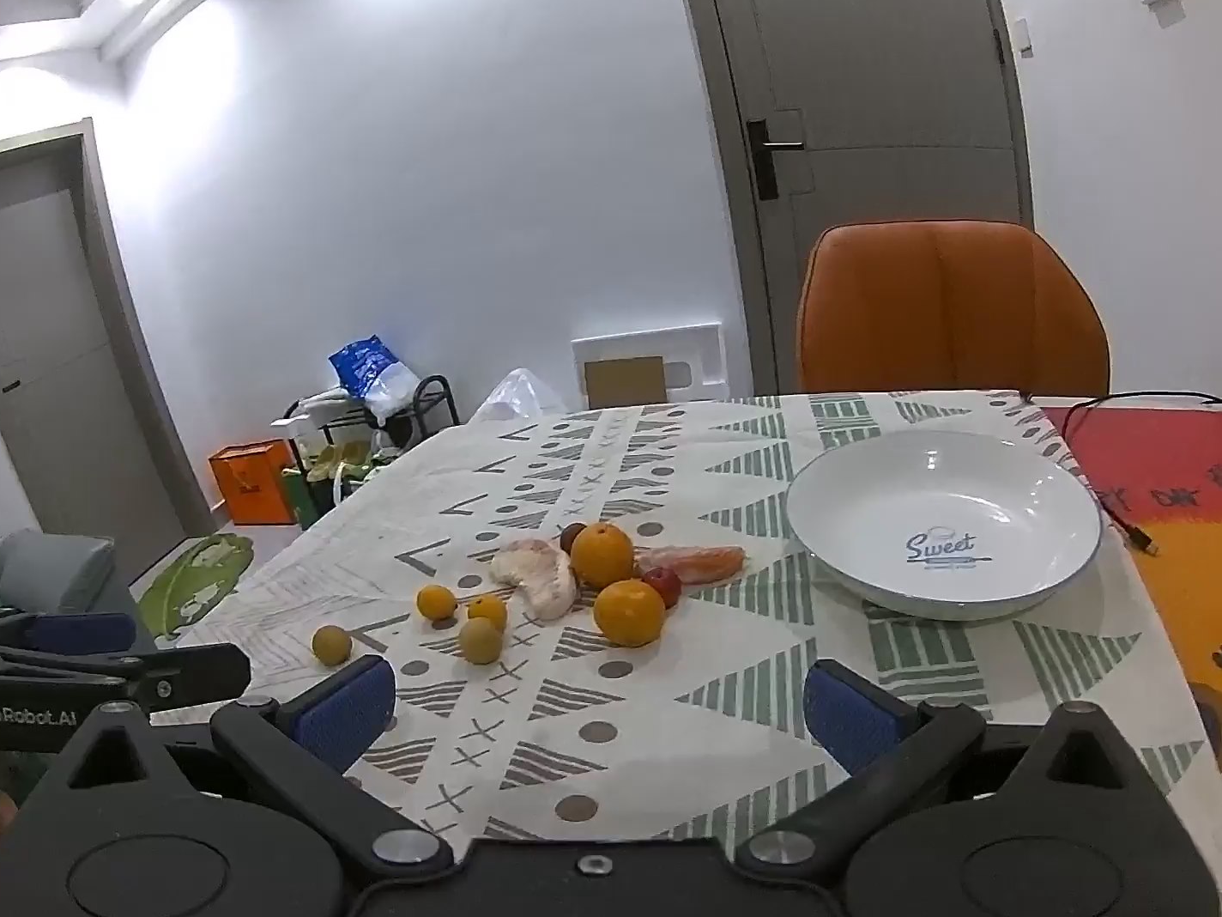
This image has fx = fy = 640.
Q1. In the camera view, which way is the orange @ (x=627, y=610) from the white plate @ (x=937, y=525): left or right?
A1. Left.

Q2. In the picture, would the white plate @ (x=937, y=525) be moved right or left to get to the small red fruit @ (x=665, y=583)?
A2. Left.

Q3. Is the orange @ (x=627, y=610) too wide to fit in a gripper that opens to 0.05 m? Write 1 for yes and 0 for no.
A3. 0

